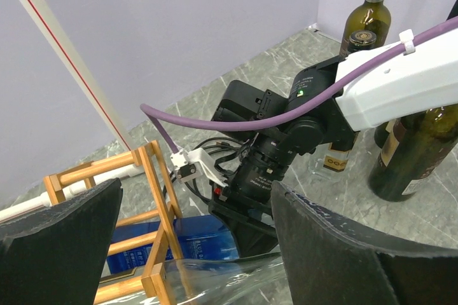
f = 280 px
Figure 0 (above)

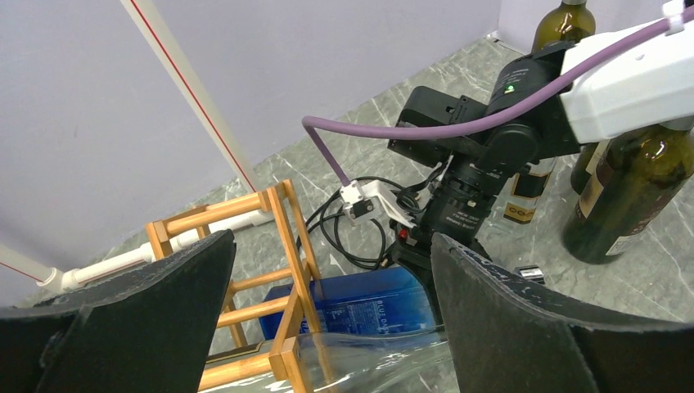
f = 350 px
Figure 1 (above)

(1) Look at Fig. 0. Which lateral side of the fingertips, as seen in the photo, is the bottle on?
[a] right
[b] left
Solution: [a] right
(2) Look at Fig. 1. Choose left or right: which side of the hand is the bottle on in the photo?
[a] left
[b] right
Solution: [b] right
